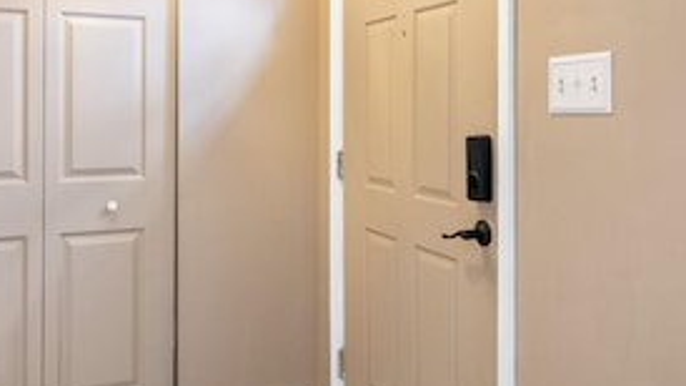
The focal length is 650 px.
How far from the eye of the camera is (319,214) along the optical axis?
2.72 m

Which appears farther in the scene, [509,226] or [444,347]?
[444,347]

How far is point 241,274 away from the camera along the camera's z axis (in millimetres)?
2635

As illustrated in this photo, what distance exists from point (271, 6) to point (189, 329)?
1.32 meters

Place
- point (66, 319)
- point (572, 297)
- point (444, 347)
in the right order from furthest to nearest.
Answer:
point (66, 319), point (444, 347), point (572, 297)

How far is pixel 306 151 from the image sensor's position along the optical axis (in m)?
2.69

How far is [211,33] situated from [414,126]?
933mm

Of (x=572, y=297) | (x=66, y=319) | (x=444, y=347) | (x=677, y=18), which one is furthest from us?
(x=66, y=319)

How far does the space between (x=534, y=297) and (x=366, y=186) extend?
0.88 meters

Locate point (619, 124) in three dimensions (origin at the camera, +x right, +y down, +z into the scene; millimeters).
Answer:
(578, -151, 1364)

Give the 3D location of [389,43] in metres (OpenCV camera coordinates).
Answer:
(0.16, -0.52, 2.20)

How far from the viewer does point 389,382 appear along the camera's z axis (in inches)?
92.7

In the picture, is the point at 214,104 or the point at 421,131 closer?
the point at 421,131

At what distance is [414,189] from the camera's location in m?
2.13

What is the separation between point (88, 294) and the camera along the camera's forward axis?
244 centimetres

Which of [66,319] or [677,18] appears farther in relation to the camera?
[66,319]

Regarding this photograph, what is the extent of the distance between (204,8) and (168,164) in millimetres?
622

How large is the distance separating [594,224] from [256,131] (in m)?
1.49

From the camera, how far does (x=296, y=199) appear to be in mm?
2693

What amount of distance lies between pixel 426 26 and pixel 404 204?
23.3 inches

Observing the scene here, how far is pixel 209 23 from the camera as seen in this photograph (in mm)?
2465

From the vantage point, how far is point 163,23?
7.95 feet

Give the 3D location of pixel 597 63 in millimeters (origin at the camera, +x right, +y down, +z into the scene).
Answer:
(551, -287, 1398)
